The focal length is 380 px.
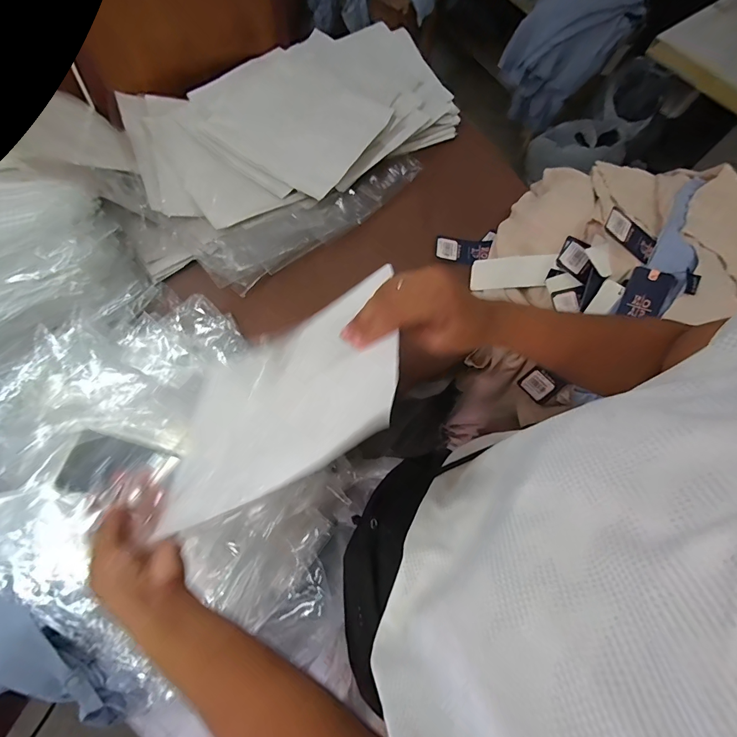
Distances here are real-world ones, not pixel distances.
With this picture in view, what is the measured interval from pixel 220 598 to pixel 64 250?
0.435m

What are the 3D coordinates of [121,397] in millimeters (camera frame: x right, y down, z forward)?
(-292, 34, 444)

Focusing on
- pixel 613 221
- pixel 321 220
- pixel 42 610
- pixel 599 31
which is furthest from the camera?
pixel 599 31

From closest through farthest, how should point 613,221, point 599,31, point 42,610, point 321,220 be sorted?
1. point 42,610
2. point 613,221
3. point 321,220
4. point 599,31

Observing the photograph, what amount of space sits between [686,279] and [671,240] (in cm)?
7.0

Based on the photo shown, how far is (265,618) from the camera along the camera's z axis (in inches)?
17.70

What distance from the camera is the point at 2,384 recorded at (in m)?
0.445

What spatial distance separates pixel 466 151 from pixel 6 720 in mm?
1247

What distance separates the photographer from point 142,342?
473 millimetres

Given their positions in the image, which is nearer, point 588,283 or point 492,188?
point 588,283

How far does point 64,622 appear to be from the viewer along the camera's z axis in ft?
1.382

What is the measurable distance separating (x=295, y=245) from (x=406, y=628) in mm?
496

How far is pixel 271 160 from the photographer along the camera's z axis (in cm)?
60.3

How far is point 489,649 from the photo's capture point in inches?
7.00

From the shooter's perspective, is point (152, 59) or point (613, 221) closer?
point (613, 221)

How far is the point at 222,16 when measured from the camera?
0.658 meters

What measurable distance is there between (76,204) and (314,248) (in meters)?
0.293

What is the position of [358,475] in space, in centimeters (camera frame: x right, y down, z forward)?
(-1.4, 14.7, 51.5)

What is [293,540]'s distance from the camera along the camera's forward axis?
1.503 ft

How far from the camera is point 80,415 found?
1.387ft

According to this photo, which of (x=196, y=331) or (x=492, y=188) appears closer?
(x=196, y=331)

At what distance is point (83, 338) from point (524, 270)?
0.615 meters

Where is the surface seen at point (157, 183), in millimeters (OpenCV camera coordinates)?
(-316, -276, 561)
